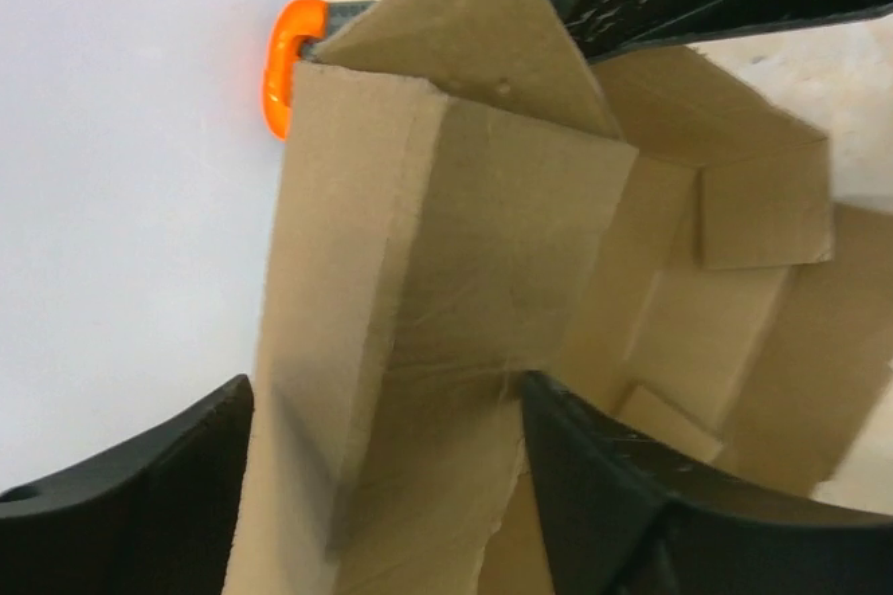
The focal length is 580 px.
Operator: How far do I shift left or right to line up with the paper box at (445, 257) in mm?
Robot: Probably 10 mm to the right.
